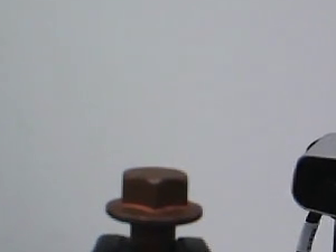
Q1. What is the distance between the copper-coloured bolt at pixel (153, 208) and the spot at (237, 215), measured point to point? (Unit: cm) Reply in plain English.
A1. Between the copper-coloured bolt at pixel (153, 208) and the spot at (237, 215), the distance is 66.8 cm.

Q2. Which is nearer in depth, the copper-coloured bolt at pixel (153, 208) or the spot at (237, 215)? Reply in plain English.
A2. Of the copper-coloured bolt at pixel (153, 208) and the spot at (237, 215), the lower depth value goes to the copper-coloured bolt at pixel (153, 208).

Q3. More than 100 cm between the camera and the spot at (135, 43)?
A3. No

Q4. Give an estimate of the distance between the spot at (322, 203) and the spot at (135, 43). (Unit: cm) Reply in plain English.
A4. The distance from the spot at (322, 203) to the spot at (135, 43) is 62.9 cm.

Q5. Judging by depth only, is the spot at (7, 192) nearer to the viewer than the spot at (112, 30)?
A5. No

